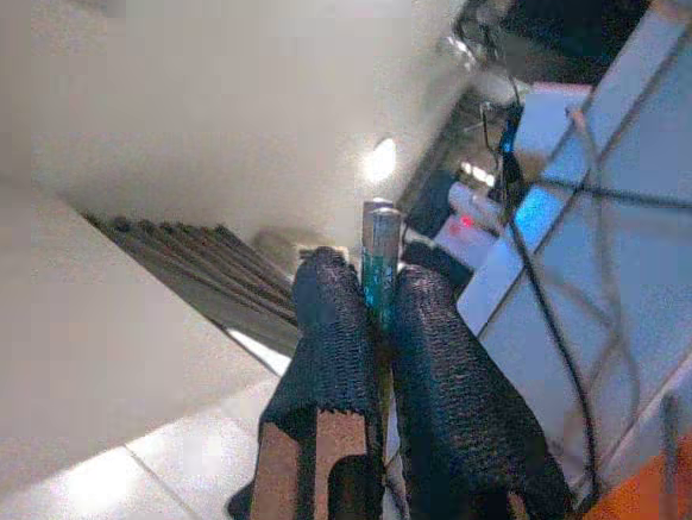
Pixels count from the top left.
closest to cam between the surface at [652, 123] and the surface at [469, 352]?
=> The surface at [469, 352] sits closer.
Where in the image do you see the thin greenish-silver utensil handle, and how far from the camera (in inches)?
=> [379, 248], 3.6 inches
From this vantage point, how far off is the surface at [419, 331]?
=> I'd estimate 2.9 inches.
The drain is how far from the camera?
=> This image doesn't seem to have a drain in it.
